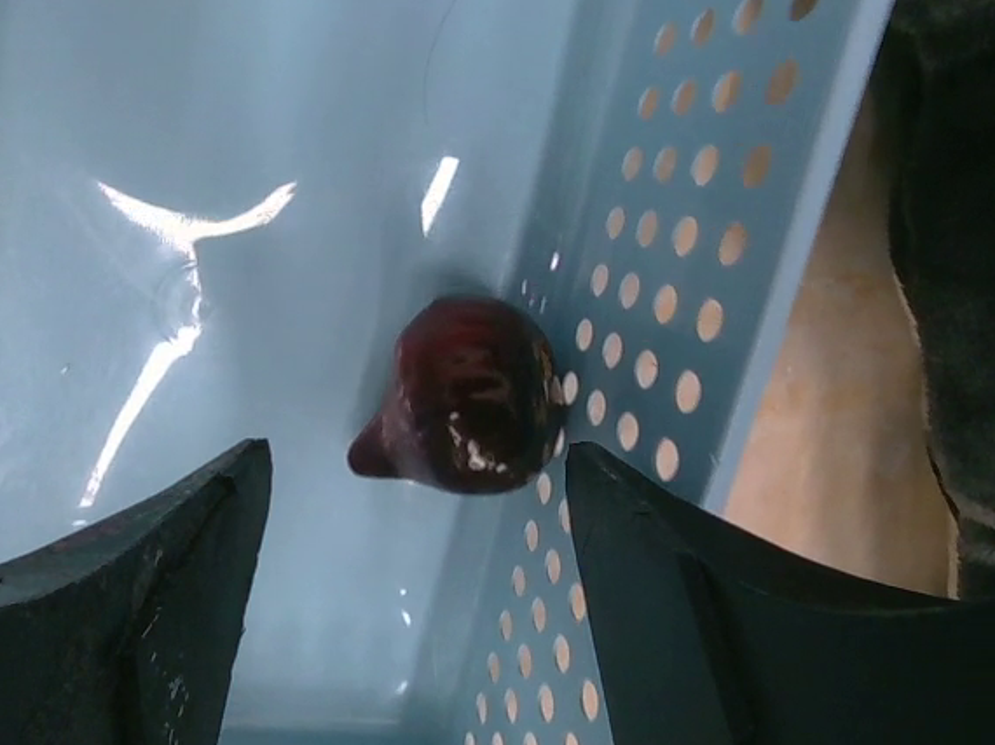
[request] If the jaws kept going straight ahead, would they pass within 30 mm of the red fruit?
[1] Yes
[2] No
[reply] 1
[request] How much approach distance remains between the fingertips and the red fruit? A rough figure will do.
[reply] 13 mm
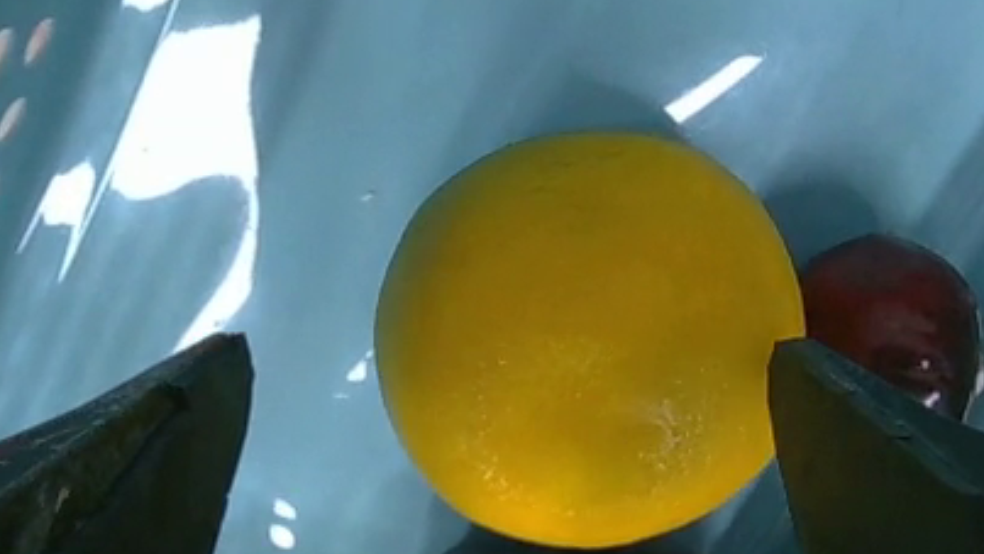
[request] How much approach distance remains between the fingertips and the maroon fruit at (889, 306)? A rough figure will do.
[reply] 22 mm
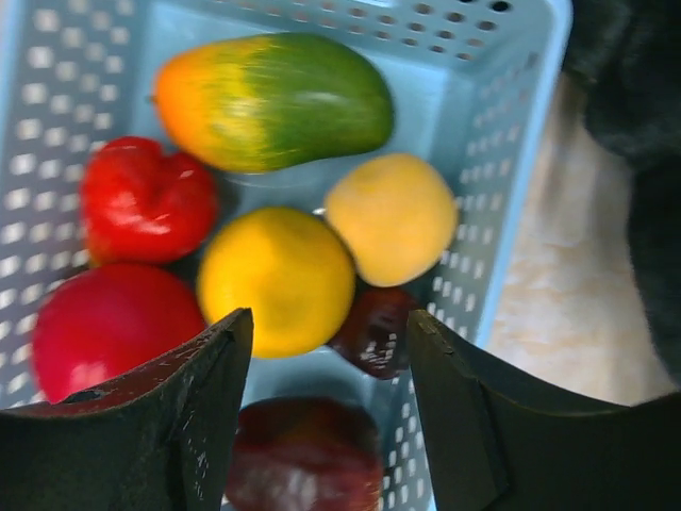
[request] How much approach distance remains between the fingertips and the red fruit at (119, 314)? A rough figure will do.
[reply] 20 mm
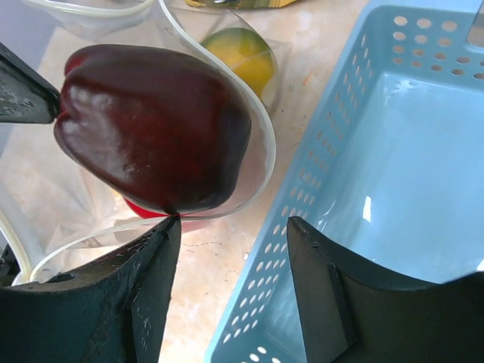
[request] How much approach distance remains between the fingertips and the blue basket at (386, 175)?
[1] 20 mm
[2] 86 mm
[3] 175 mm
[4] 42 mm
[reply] 2
